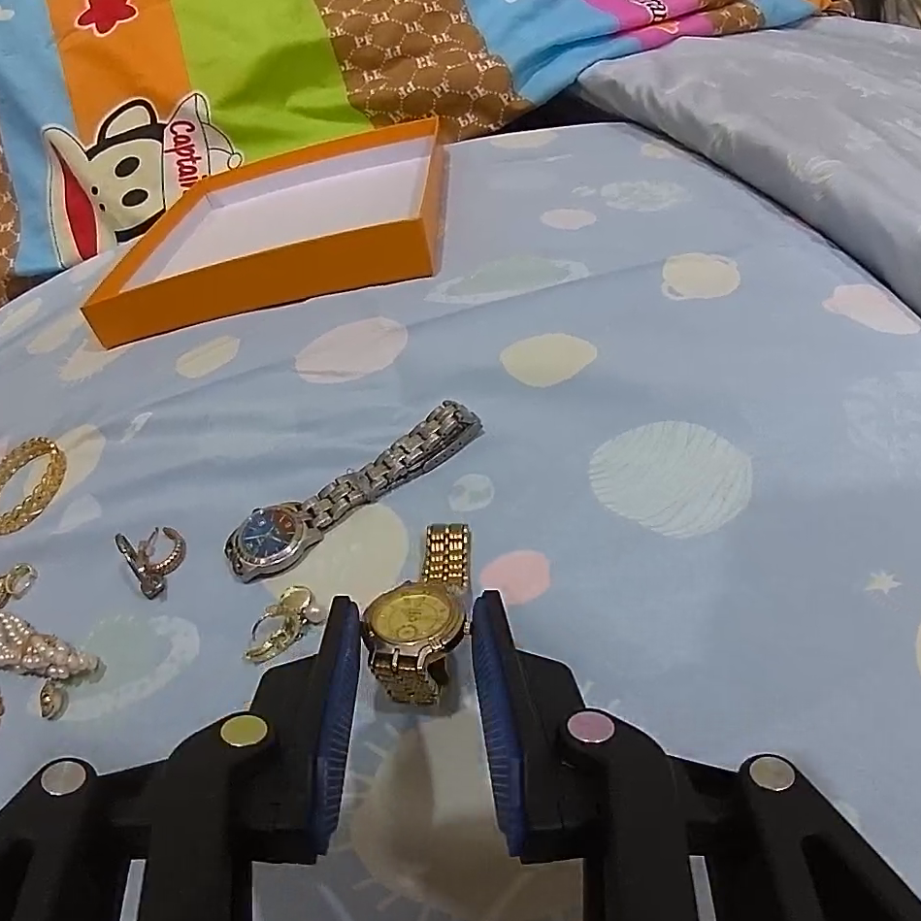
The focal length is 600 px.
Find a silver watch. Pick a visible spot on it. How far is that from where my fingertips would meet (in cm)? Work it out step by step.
Where the fingertips would meet: at (423, 634), depth ~ 12.9 cm
Silver watch: at (277, 536), depth ~ 18.3 cm
Ahead = object depth - fingertip depth = 18.3 - 12.9 = 5.4 cm
Right of the fingertips ~ -4.5 cm
Down from the fingertips ~ -1.6 cm
Total distance = sqrt(ahead**2 + right**2 + down**2) = sqrt(5.4**2 + (-4.5)**2 + (-1.6)**2) = 7.2 cm
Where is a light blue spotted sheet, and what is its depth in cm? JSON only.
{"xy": [735, 492], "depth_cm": 15.6}
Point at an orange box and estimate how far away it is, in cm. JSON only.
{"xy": [336, 216], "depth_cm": 36.3}
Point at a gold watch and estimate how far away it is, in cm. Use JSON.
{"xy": [416, 623], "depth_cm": 12.2}
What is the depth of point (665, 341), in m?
0.208
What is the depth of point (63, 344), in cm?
35.3
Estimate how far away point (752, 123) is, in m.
0.280
